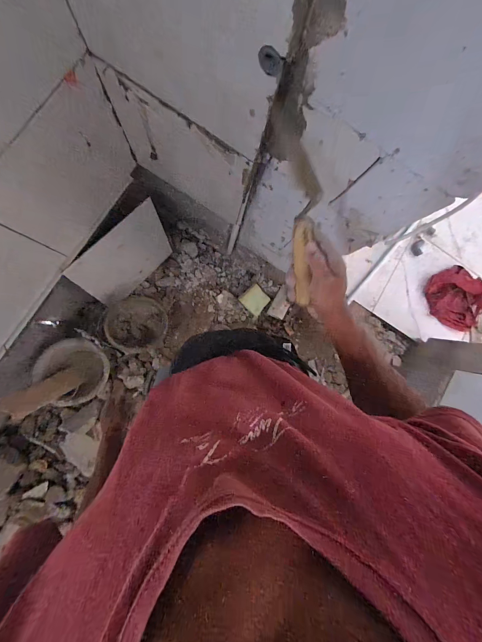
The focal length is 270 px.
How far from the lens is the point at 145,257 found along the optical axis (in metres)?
1.221

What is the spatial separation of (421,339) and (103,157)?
1567 mm

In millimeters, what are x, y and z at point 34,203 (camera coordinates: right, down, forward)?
(-514, -299, 665)

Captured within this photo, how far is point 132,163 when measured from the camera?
889 millimetres

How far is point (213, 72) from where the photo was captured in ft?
1.959

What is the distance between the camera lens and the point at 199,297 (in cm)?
135.9

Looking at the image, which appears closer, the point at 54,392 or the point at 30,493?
the point at 54,392

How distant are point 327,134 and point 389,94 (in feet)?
0.365

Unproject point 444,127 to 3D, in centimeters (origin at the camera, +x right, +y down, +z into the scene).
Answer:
(26.0, -25.1, 31.9)

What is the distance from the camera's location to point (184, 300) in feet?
4.430

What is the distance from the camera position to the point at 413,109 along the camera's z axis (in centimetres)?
32.2

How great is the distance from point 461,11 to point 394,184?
0.228 meters

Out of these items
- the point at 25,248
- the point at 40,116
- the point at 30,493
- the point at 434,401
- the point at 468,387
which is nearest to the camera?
the point at 40,116

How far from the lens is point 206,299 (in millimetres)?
1367

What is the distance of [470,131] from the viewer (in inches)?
12.05

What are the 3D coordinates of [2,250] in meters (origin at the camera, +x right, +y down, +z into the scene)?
(-0.590, -0.182, 0.672)

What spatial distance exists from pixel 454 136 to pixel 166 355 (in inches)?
48.29

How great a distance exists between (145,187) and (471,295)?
65.74 inches

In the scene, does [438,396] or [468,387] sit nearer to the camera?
[468,387]

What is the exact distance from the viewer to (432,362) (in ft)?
4.171

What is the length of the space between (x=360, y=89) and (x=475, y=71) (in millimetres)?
126

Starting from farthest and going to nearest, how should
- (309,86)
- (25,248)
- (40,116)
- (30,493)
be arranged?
(30,493) > (25,248) > (40,116) > (309,86)

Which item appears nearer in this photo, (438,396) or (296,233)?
(296,233)
